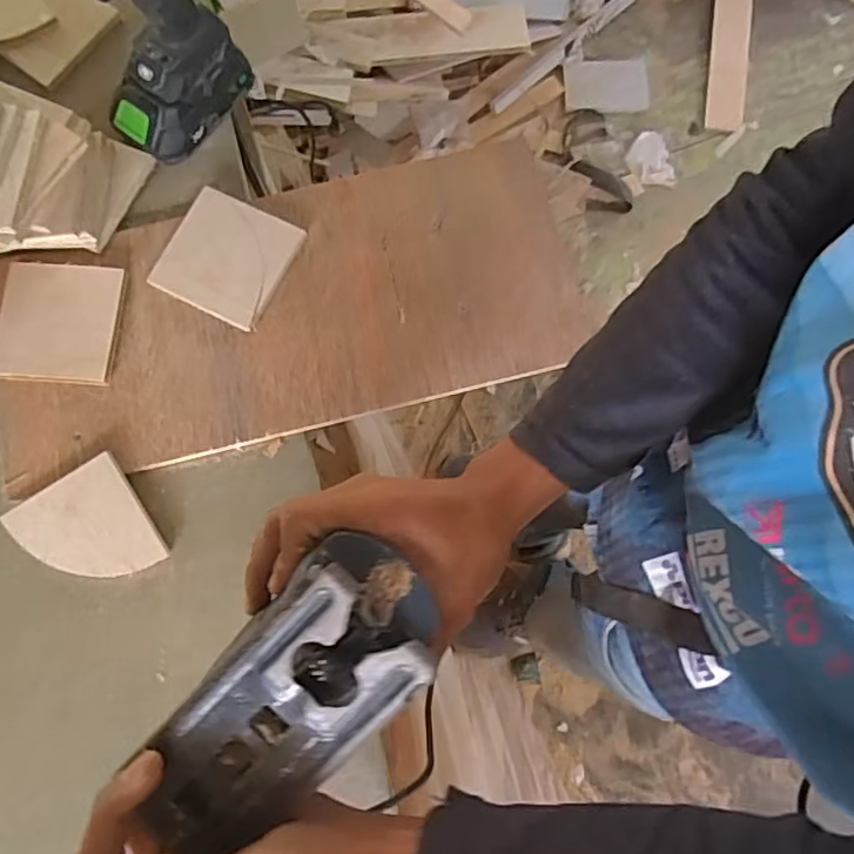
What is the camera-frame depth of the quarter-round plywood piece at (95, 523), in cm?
53.6
